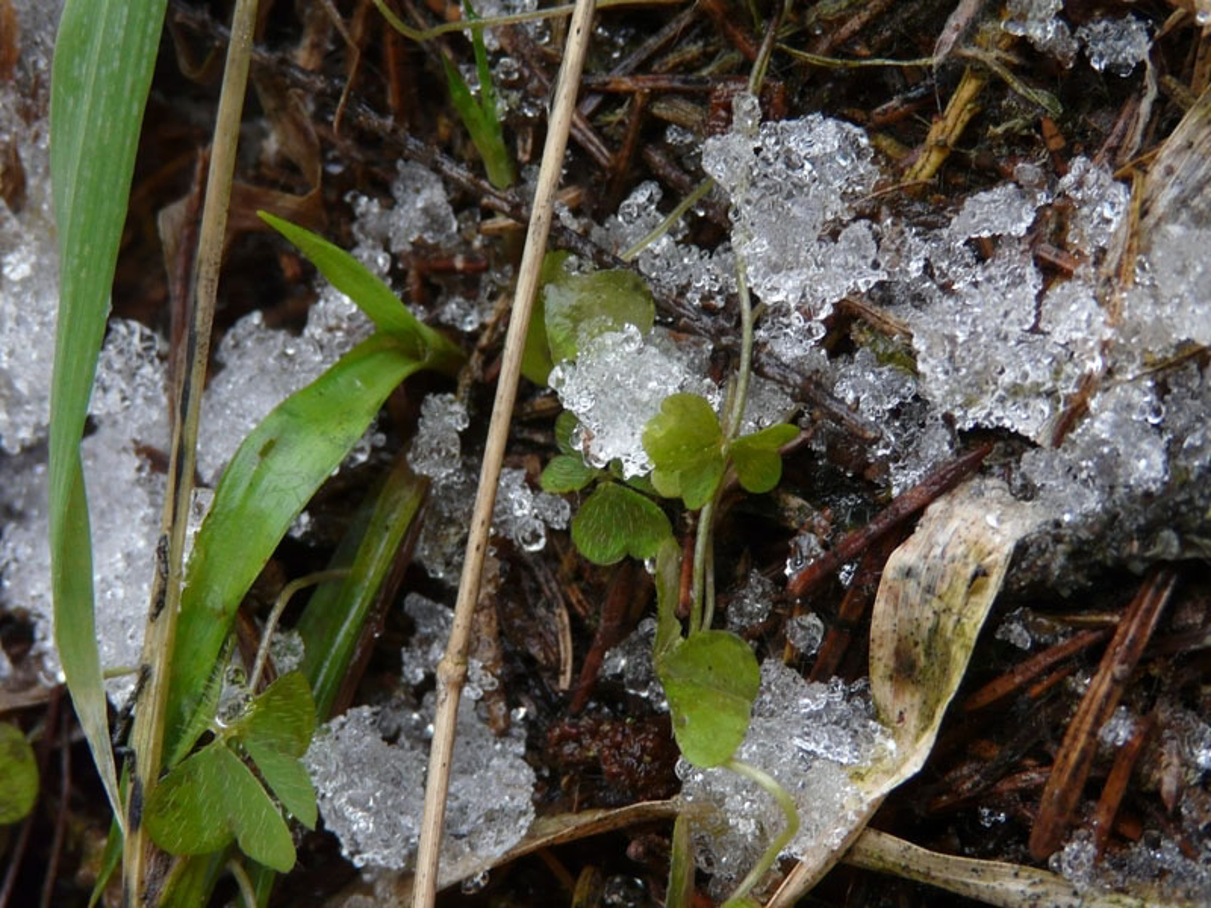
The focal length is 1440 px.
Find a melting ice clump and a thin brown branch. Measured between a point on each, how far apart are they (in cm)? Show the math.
Melting ice clump: at (397, 763), depth ≈ 16.3 cm
Thin brown branch: at (1096, 713), depth ≈ 14.1 cm
Gap across the image ≈ 7.2 cm
Depth gap = 16.3 - 14.1 = 2.2 cm
Straight-line distance = √(gap across the image² + depth gap²) = √(7.2² + 2.2²) = 7.5 cm
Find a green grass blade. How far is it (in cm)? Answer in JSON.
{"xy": [271, 504], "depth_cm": 15.7}
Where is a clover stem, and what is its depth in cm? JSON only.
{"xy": [744, 353], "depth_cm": 15.2}
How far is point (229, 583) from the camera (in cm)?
15.6
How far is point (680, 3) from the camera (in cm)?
16.4
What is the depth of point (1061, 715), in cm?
14.4
